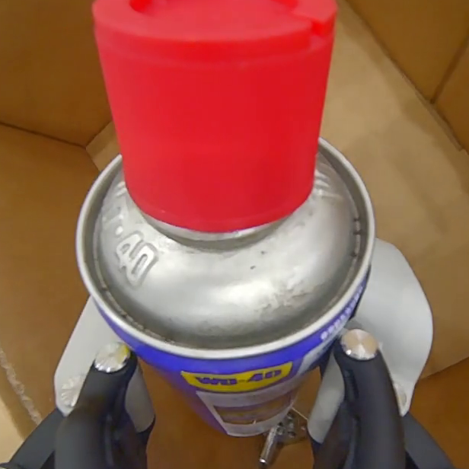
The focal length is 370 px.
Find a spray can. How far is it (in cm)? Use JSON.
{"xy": [228, 233], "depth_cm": 6.1}
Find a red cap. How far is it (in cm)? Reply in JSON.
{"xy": [214, 65], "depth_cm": 4.3}
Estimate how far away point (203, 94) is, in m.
0.045
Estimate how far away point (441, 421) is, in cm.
18.6
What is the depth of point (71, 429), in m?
0.068
